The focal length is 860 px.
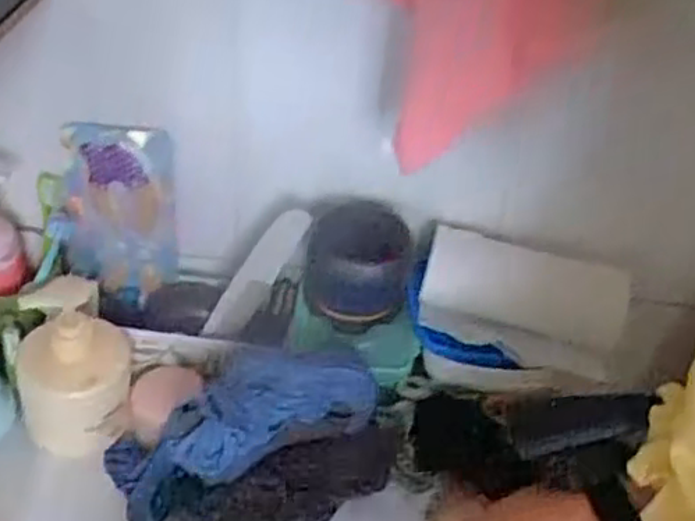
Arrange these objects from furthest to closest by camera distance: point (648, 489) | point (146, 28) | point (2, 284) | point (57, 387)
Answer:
1. point (146, 28)
2. point (2, 284)
3. point (57, 387)
4. point (648, 489)

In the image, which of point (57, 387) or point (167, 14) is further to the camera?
point (167, 14)

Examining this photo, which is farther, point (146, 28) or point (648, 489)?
point (146, 28)

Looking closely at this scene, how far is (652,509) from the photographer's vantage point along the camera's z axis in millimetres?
381

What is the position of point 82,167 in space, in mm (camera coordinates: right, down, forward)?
(-194, -68, 632)

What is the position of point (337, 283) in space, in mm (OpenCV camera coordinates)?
(-7, 16, 597)

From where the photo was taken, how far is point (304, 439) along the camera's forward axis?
0.570 m

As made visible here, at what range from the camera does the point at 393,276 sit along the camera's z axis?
0.606 meters

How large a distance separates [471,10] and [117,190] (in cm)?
29.0

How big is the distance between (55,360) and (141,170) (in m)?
0.153

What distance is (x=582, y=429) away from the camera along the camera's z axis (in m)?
0.599

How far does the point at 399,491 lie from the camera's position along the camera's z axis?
24.20 inches

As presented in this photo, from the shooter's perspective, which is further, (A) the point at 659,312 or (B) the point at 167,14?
(B) the point at 167,14

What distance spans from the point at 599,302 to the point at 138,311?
0.354 m

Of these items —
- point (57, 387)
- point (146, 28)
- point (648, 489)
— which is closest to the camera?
point (648, 489)

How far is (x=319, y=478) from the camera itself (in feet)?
1.938

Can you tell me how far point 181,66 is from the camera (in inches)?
29.72

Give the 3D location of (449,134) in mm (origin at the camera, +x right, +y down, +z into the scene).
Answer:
(76, -94, 639)

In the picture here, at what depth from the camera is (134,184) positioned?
641 mm

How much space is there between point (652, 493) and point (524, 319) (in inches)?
9.91

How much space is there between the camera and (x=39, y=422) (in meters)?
0.595

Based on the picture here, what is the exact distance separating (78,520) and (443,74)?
1.327ft

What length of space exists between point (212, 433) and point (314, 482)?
0.289 feet
